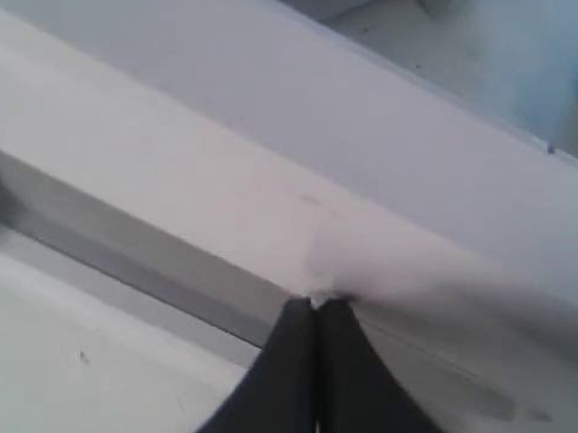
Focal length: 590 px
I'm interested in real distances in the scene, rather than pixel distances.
| point (537, 81)–point (46, 363) distance | 39.3 cm. |
| point (286, 377)–point (551, 110) distance | 42.4 cm. |
| point (52, 349)–point (42, 293) distance | 3.0 cm. |
| closer: point (551, 110) or point (42, 293) | Point (42, 293). |
| nearer item, point (46, 363) vs point (286, 377) | Point (286, 377). |
| point (378, 42) to point (52, 349) depth separation | 12.1 cm. |
| point (537, 81) distance from lens | 45.5 cm. |
